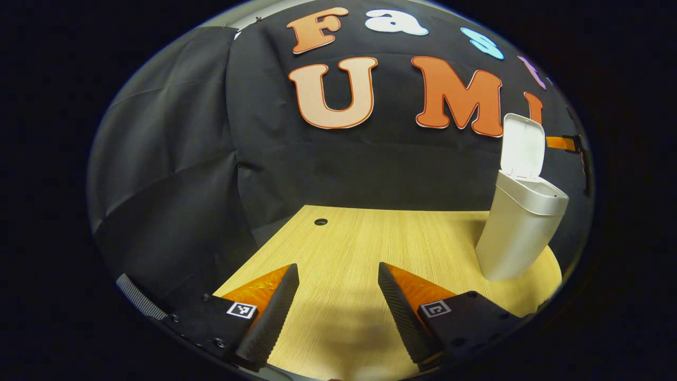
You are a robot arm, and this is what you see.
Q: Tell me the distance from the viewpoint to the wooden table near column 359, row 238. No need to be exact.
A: 0.45m.
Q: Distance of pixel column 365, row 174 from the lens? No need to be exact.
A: 0.50m.
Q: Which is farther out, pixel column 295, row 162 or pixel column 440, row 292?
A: Pixel column 295, row 162.
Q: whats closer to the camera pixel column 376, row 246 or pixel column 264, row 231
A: Pixel column 376, row 246.
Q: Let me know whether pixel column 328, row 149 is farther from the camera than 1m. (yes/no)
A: No.
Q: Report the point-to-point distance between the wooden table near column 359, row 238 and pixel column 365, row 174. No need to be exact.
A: 0.22m.
